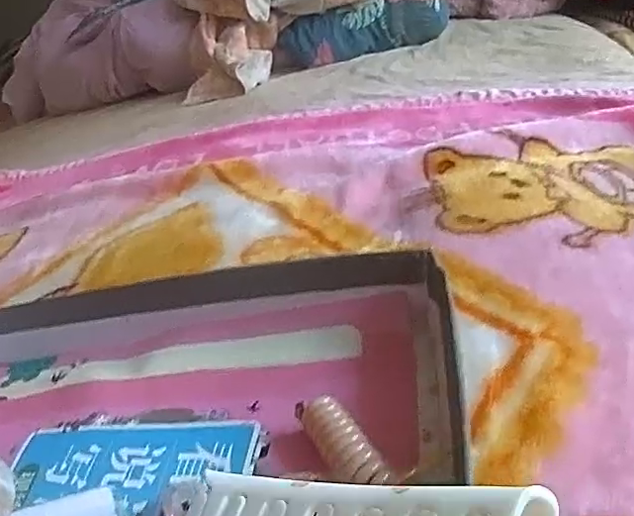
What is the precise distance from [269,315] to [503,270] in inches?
5.16

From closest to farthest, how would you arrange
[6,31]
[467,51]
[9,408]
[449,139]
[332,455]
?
[332,455], [9,408], [449,139], [467,51], [6,31]

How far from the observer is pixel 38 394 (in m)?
0.31

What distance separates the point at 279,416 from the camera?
0.26 metres

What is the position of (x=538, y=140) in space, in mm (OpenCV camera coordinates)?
(195, -111, 514)

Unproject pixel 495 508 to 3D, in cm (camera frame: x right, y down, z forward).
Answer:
(2.9, 4.0, 9.0)

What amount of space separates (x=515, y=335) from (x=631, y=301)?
0.227ft

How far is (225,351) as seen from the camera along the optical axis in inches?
12.14

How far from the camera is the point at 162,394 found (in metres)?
0.29

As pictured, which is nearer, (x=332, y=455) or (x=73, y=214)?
(x=332, y=455)

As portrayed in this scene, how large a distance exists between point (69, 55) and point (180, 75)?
36.8 centimetres

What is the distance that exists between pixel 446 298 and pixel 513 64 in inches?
29.83

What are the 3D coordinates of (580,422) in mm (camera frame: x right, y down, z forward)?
(103, 61, 216)

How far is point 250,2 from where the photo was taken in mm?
1080

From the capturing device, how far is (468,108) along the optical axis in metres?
0.64

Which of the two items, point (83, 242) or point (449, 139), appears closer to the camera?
point (83, 242)

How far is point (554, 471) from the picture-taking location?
19.7 centimetres

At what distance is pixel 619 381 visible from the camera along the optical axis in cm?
23.3

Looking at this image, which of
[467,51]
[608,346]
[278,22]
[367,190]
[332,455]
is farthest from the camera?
[278,22]

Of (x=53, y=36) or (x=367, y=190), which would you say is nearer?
(x=367, y=190)

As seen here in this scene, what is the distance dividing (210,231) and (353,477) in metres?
0.30

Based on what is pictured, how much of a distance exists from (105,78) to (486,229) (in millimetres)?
1141

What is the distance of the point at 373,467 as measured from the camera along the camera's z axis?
0.645 feet
